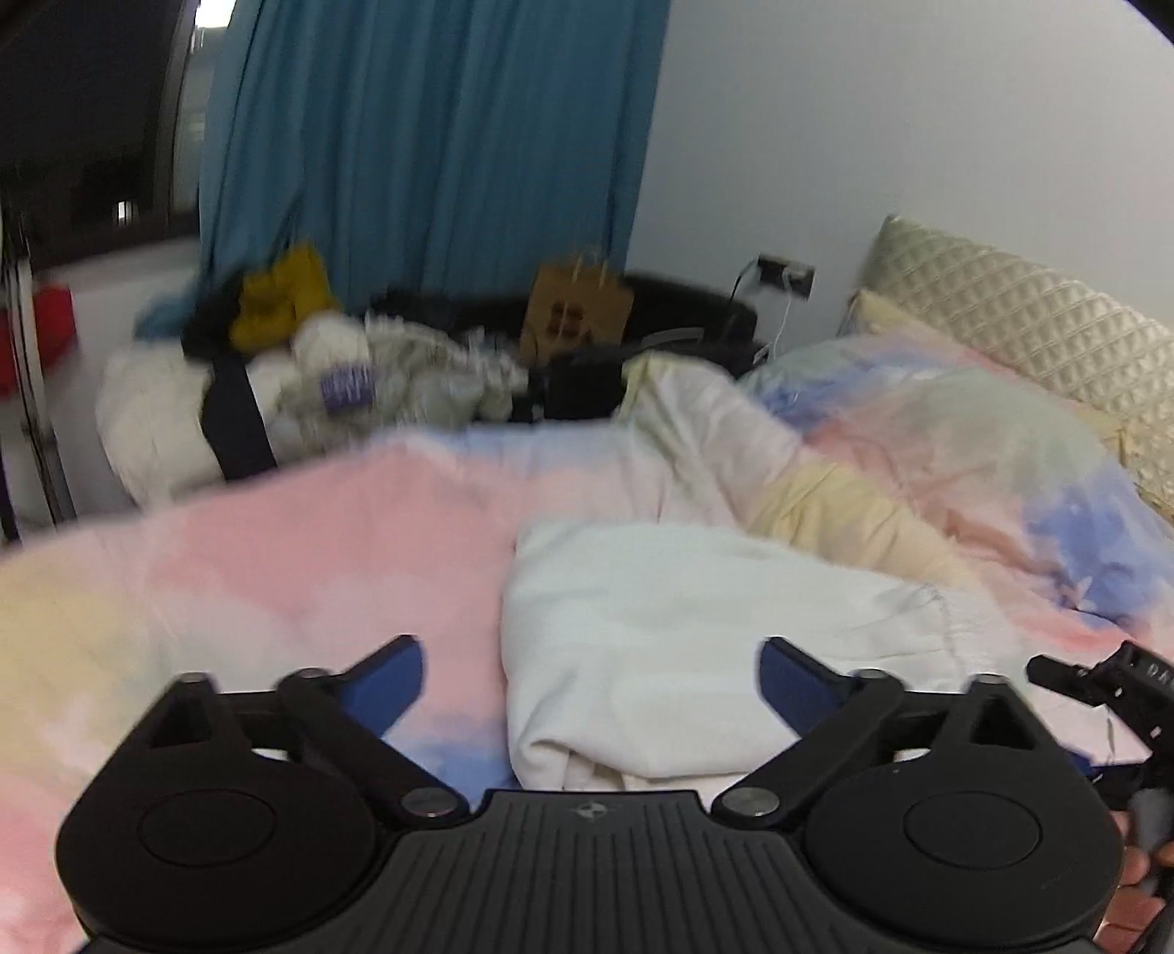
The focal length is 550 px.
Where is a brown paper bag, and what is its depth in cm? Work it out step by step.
Location: (577, 309)
Endpoints: (528, 304), (624, 328)
Span in pixels = √((624 - 528)² + (328 - 304)²) = 99 px
True span ≈ 30.1 cm
Distance from the camera = focal length · true span / span in pixels = 550 · 30.1 / 99 = 167.2 cm
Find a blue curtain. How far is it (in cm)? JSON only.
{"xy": [441, 147], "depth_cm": 135.0}
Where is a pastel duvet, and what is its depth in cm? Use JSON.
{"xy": [294, 558], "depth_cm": 42.2}
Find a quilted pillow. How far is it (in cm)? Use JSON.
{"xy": [1028, 331], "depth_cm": 81.6}
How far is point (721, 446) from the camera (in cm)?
66.8
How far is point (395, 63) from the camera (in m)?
1.112
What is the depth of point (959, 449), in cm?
57.7
